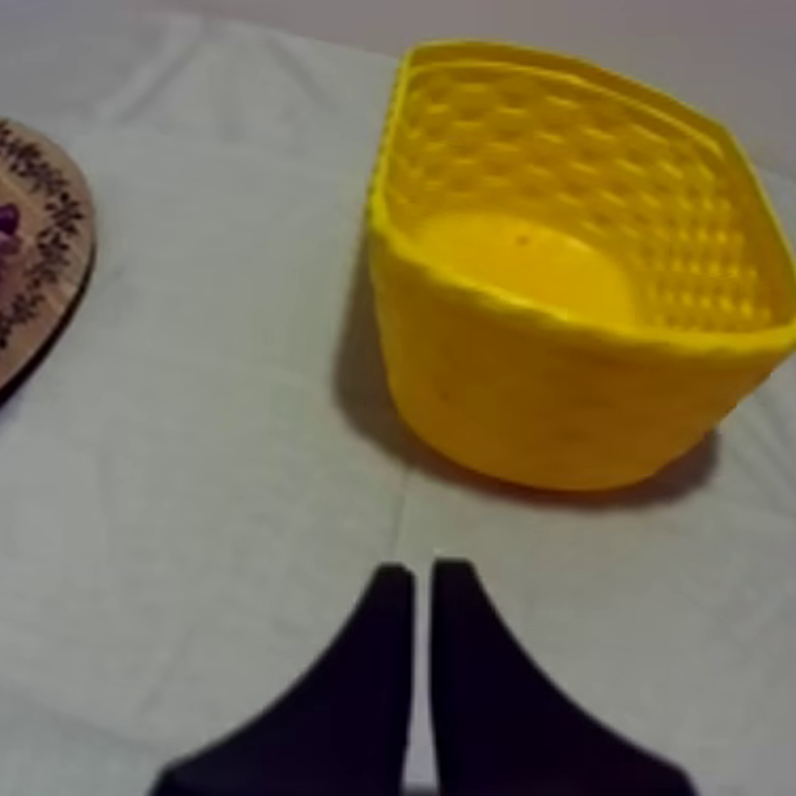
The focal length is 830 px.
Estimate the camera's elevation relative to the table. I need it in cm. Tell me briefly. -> The camera is 26.2 cm above the table.
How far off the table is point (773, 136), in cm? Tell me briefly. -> Measured up from the table, point (773, 136) is at 3.2 cm.
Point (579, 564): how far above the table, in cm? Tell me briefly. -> Relative to the table, the height of point (579, 564) is 0.0 cm.
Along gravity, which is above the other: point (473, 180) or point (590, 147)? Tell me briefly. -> Of point (473, 180) and point (590, 147), point (590, 147) is higher.
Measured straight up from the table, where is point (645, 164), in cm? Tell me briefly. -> Measured up from the table, point (645, 164) is at 6.4 cm.
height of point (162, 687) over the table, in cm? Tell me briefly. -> Measured up from the table, point (162, 687) is at 0.0 cm.
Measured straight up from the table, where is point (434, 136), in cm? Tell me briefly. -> Point (434, 136) is 5.6 cm above the table.
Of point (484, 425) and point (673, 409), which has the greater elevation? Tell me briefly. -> Of point (484, 425) and point (673, 409), point (673, 409) is higher.
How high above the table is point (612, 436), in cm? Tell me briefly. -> Relative to the table, the height of point (612, 436) is 4.8 cm.
